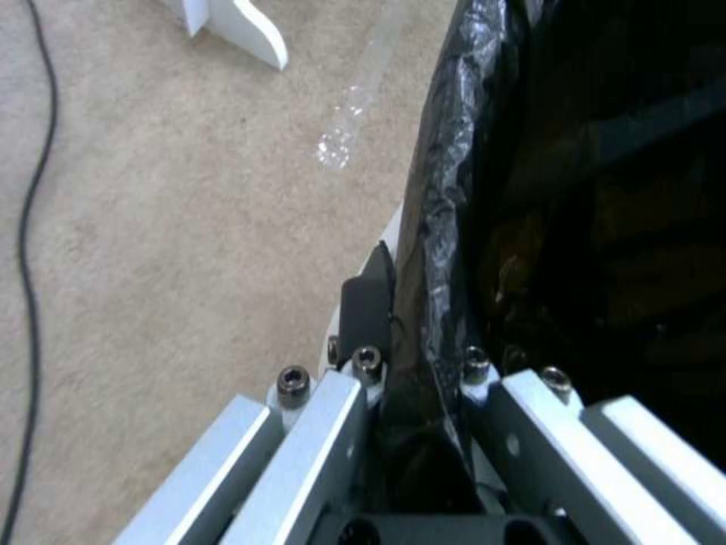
Work out how much farther the surface at (172, 136) lies from the camera than the surface at (553, 412) does.

0.437 metres

What is the distance between the camera and the surface at (114, 200)?

0.462 metres

Check which of the surface at (193, 365) and the surface at (653, 486) is farther from the camera.

the surface at (193, 365)

What's the depth of the surface at (71, 174) in this frame?

0.464 metres

